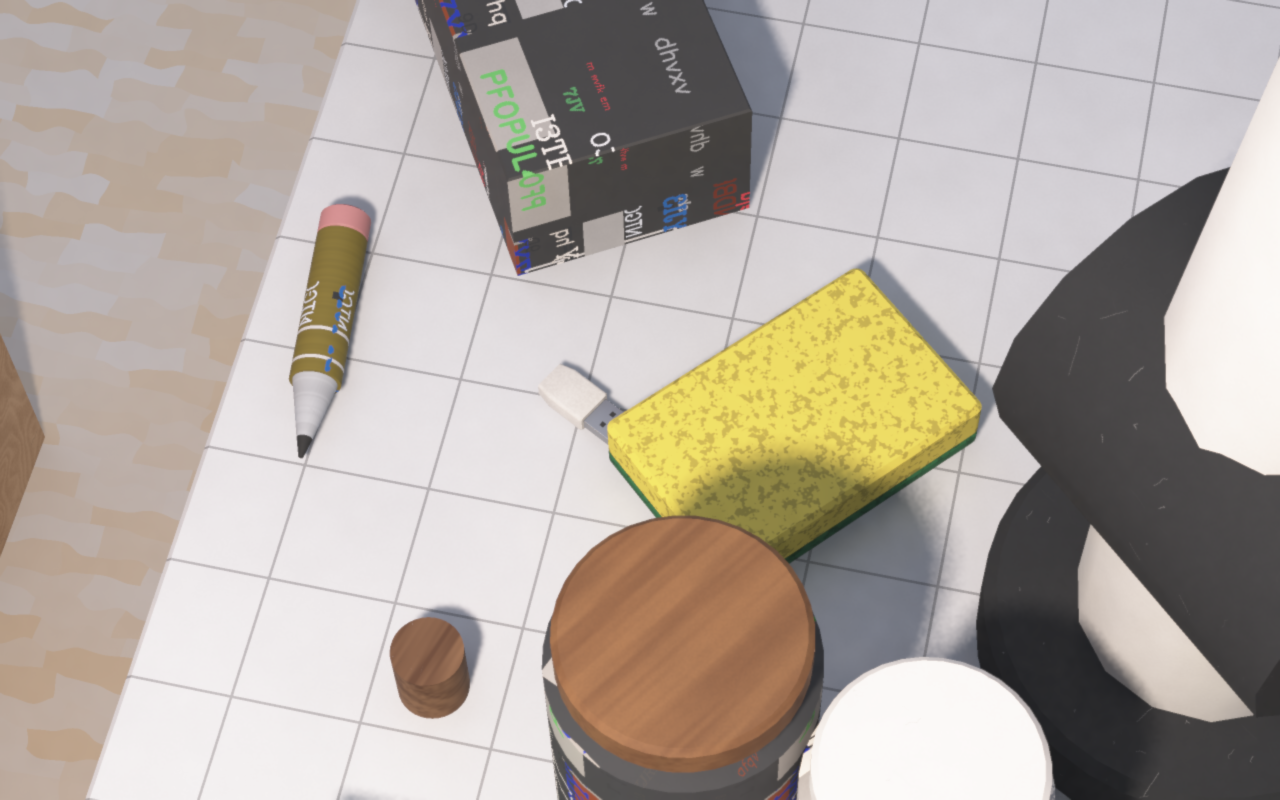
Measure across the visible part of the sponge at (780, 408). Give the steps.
True size ≈ 7.5 cm
Opposite edges: (736, 342), (854, 520)
Size in the image = √((854 - 736)² + (520 - 342)²) = 214 px
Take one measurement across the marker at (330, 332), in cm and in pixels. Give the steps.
True size ≈ 1.8 cm
Opposite edges: (299, 326), (349, 336)
Size in the image = √((349 - 299)² + (336 - 326)²) = 51 px
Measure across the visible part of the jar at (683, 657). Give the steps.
True size ≈ 8.1 cm
Opposite edges: (542, 657), (823, 657)
Size in the image = 823 - 542 = 281 px
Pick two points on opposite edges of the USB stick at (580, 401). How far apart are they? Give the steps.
True size ≈ 2.8 cm
Opposite edges: (547, 377), (608, 422)
Size in the image = √((608 - 547)² + (422 - 377)²) = 76 px
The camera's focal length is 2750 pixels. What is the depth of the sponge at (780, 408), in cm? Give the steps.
Distance = focal length · true size / size in the image = 2750 · 7.5 / 214 = 96.4 cm
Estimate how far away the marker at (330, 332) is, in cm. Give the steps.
Distance = focal length · true size / size in the image = 2750 · 1.8 / 51 = 97.1 cm
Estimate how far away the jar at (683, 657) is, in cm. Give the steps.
Distance = focal length · true size / size in the image = 2750 · 8.1 / 281 = 79.3 cm
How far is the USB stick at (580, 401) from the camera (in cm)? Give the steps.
Distance = focal length · true size / size in the image = 2750 · 2.8 / 76 = 101.3 cm
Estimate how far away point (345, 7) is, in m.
1.879
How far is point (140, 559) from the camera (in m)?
1.677
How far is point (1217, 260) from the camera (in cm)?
71.7
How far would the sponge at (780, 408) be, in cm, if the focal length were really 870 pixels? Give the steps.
Distance = focal length · true size / size in the image = 870 · 7.5 / 214 = 30.5 cm
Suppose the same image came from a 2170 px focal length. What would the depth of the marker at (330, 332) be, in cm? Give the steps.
Distance = focal length · true size / size in the image = 2170 · 1.8 / 51 = 76.6 cm
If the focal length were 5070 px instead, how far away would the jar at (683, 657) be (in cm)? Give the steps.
Distance = focal length · true size / size in the image = 5070 · 8.1 / 281 = 146.1 cm
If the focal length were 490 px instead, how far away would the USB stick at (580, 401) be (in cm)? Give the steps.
Distance = focal length · true size / size in the image = 490 · 2.8 / 76 = 18.1 cm
